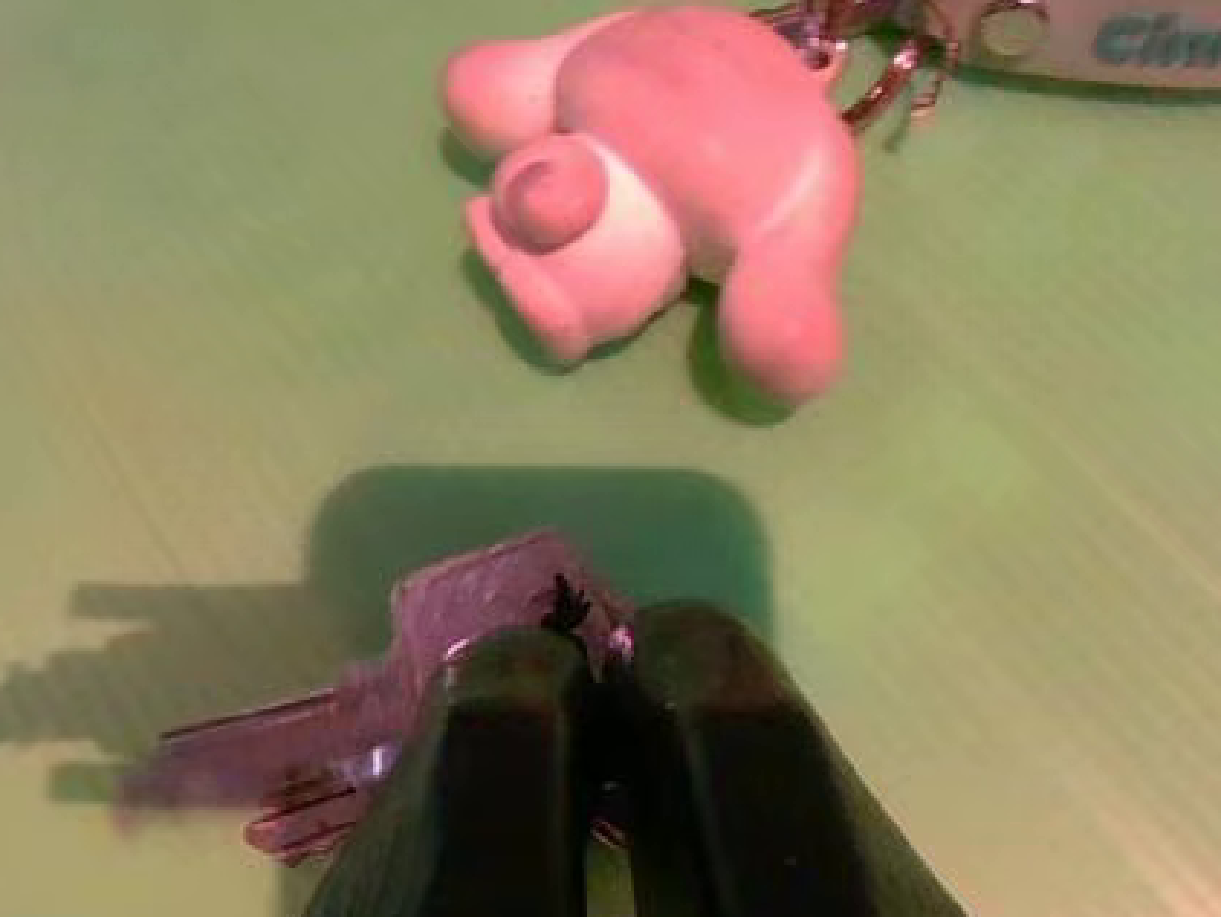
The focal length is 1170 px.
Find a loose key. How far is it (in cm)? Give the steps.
Position in the image: (328, 721)
Opposite edges: (220, 809), (586, 571)
Apparent size = sqrt((586 - 220)^2 + (809 - 571)^2) = 437 px
Physical size: about 4.3 cm
Distance from the camera = focal length * physical size / apparent size = 1170 * 4.3 / 437 = 11.5 cm
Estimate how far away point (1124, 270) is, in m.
0.13
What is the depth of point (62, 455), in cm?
13.0
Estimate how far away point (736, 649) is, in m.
0.10
